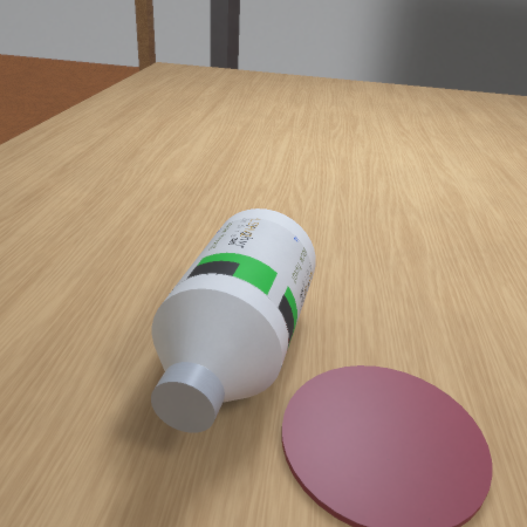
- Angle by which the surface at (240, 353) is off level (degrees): 61
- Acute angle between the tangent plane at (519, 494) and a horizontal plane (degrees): 0
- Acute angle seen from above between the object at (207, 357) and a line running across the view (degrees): 75
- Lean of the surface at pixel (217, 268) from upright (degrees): 79
